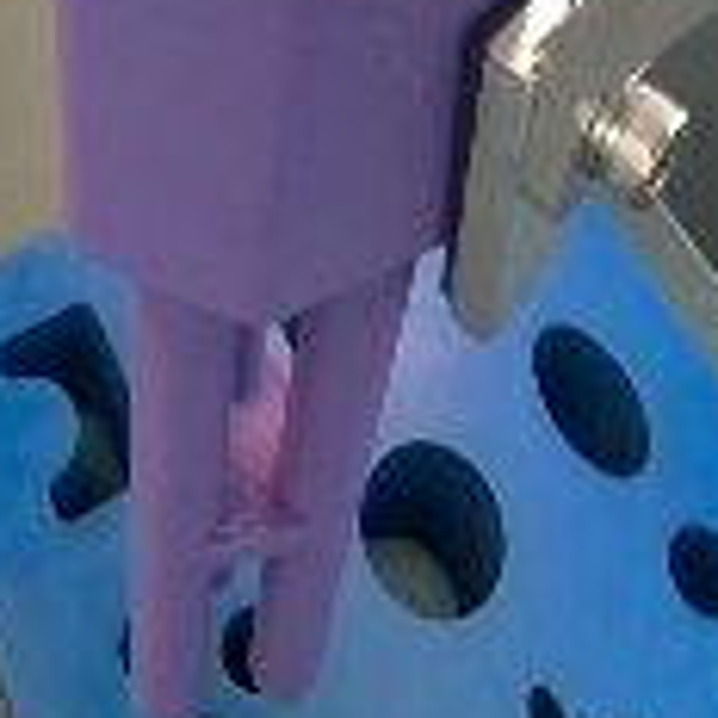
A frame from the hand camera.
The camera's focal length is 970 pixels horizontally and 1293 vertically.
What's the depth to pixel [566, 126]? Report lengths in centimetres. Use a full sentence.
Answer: The photo places pixel [566, 126] at a depth of 11.4 centimetres.
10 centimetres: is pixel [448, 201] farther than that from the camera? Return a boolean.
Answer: true
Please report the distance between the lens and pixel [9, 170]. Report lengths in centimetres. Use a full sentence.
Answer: The distance between the lens and pixel [9, 170] is 37.1 centimetres.
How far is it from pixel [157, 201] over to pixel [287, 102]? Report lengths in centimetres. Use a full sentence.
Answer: The segment joining pixel [157, 201] and pixel [287, 102] has a length of 2.2 centimetres.
